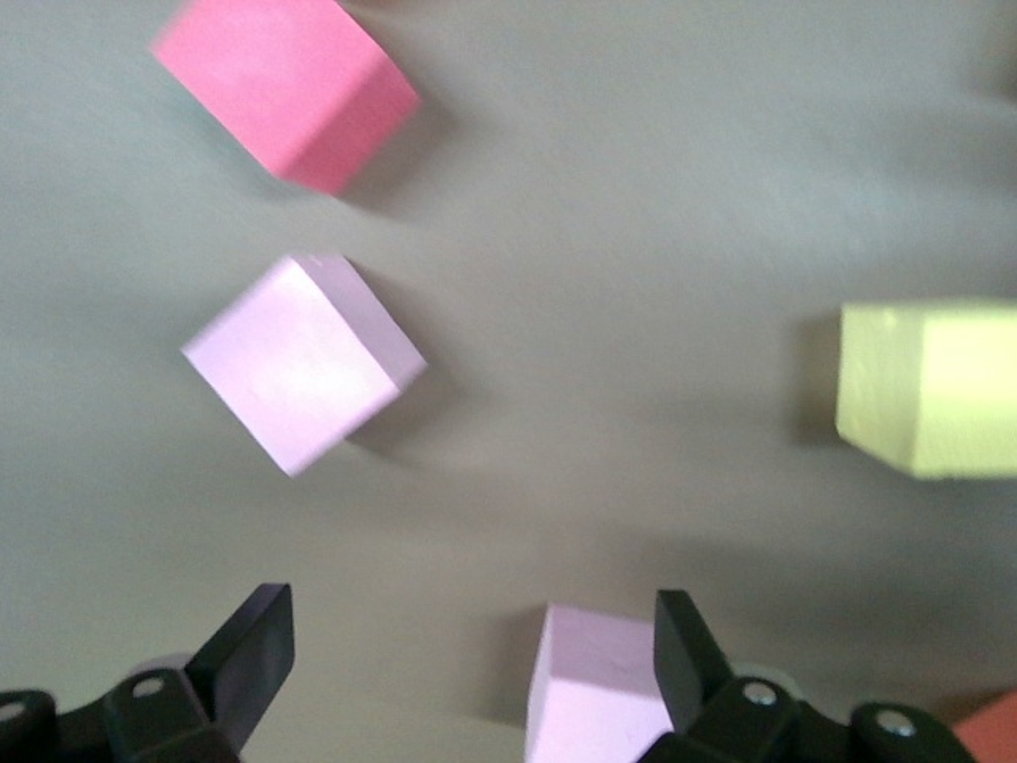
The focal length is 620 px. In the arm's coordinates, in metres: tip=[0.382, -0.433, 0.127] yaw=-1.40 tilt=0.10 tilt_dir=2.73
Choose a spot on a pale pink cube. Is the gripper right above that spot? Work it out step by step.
Pale pink cube: pixel (596, 685)
Spot straight below the gripper: (508, 468)
Error right in the image ~ 0.039 m
Error up in the image ~ -0.078 m
Image right, in the arm's axes = (cos(yaw), sin(yaw)) = (cos(-1.40), sin(-1.40)) = (0.170, -0.985)
Image up, in the arm's axes = (-sin(yaw), cos(yaw)) = (0.985, 0.170)
Move = error right * image right + error up * image up = 0.039 * (0.170, -0.985) + (-0.078) * (0.985, 0.170) = (-0.070, -0.052) m
Goal = tip + move = (0.382, -0.433) + (-0.070, -0.052) = (0.312, -0.485) m
Distance to move = sqrt((-0.070)**2 + (-0.052)**2) = 0.087 m
Lined up (within 0.02 m)? 0.087 >= 0.02, so no
